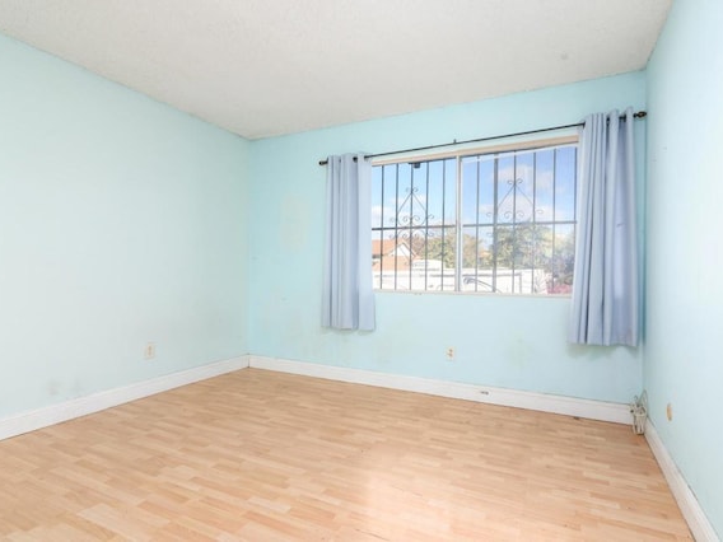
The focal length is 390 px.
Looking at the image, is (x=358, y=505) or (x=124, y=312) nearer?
(x=358, y=505)

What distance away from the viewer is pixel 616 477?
1.91 m

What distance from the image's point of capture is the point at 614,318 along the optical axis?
2.59m

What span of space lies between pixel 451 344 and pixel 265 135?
2862 mm

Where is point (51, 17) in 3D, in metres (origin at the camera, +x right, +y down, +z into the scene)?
(-1.76, -1.44, 2.24)

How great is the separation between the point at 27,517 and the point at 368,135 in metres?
3.39

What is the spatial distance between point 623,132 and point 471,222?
3.92ft

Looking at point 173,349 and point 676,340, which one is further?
point 173,349

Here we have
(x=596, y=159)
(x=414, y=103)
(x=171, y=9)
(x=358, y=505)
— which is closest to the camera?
(x=358, y=505)

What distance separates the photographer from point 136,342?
3.18 metres

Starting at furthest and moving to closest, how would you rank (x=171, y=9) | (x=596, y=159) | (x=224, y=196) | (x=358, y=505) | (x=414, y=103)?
(x=224, y=196) > (x=414, y=103) > (x=596, y=159) > (x=171, y=9) > (x=358, y=505)

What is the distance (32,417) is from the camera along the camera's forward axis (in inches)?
99.3

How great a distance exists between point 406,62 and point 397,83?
0.29 meters

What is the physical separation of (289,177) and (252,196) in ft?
1.70

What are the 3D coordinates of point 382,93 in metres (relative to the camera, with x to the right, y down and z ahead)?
(0.17, -1.42, 3.10)

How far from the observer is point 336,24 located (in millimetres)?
2244

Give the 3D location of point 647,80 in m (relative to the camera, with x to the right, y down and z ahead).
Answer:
(1.93, -1.29, 2.56)

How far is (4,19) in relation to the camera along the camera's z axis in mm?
2268

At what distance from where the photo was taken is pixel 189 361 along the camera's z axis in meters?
3.63

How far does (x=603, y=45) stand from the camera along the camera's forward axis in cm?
235

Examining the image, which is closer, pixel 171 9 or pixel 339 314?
pixel 171 9

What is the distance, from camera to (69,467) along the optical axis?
80.5 inches

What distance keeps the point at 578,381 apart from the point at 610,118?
186 cm
